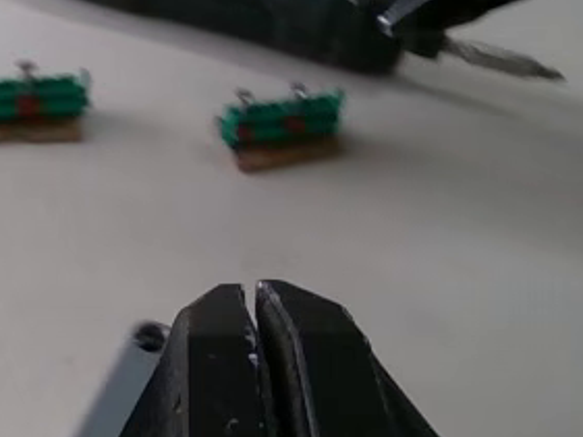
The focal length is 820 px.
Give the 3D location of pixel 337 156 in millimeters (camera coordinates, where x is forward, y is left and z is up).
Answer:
(312, -16, 23)

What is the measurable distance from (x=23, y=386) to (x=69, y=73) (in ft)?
0.470

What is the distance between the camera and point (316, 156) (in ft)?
1.016

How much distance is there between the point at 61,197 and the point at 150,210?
0.099 ft

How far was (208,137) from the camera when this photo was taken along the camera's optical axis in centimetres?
30.5

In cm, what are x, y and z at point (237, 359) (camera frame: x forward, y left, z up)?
(7.3, 0.5, -1.3)

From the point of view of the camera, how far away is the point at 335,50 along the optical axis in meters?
0.340

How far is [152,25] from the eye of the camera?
349mm

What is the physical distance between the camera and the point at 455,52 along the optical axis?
36.2 centimetres

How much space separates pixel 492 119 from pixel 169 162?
138mm

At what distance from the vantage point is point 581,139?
13.71 inches

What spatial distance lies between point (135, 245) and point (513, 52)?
204mm

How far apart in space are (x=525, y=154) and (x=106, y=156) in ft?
0.532

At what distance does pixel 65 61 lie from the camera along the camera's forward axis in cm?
31.8

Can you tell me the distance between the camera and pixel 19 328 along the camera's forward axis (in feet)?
0.746

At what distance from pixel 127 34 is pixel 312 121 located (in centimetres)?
9.4

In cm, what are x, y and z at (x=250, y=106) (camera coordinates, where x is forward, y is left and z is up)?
(29.1, 1.5, 3.9)

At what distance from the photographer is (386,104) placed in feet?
1.119
